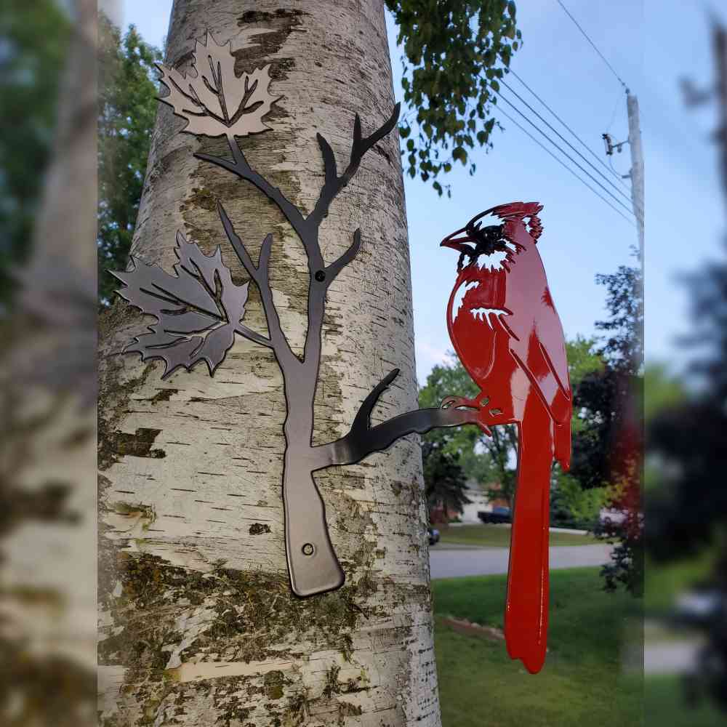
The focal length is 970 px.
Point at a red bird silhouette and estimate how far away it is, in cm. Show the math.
Position in the image: (514, 391)
Opposite edges: (499, 206), (539, 667)
Span in pixels = √((539 - 499)² + (667 - 206)²) = 463 px
Physical span ≈ 27.5 cm
Distance from the camera = focal length × physical span / span in pixels = 970 × 27.5 / 463 = 57.6 cm
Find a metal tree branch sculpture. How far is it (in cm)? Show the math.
Position in the image: (222, 304)
Opposite edges: (196, 46), (340, 583)
Span in pixels = √((340 - 196)² + (583 - 46)²) = 556 px
Physical span ≈ 31.7 cm
Distance from the camera = focal length × physical span / span in pixels = 970 × 31.7 / 556 = 55.3 cm
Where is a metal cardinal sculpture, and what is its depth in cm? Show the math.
Position in the image: (479, 339)
Opposite edges: (161, 68), (544, 648)
Span in pixels = √((544 - 161)² + (648 - 68)²) = 695 px
Physical span ≈ 40.6 cm
Distance from the camera = focal length × physical span / span in pixels = 970 × 40.6 / 695 = 56.7 cm
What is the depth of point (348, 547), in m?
0.536
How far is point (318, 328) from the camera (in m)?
0.559
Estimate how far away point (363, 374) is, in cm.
56.9
